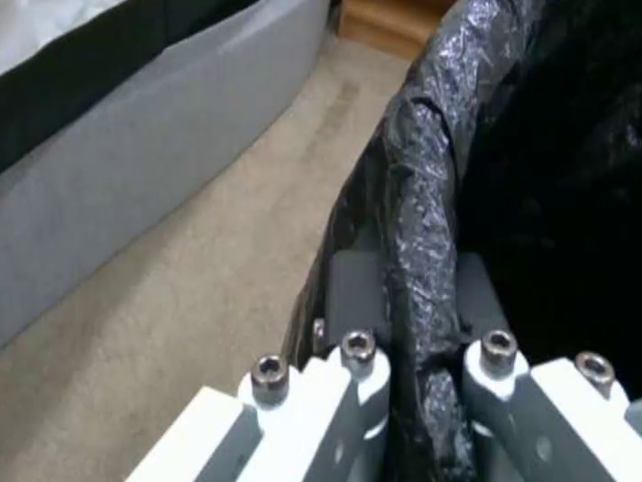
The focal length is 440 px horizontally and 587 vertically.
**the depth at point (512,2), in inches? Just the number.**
5.1

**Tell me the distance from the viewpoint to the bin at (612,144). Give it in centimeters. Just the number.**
18.0

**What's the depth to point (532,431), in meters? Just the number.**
0.076

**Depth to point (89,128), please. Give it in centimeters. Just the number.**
54.8

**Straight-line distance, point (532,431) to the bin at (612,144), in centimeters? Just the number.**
14.9

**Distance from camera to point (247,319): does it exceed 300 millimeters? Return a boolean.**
True

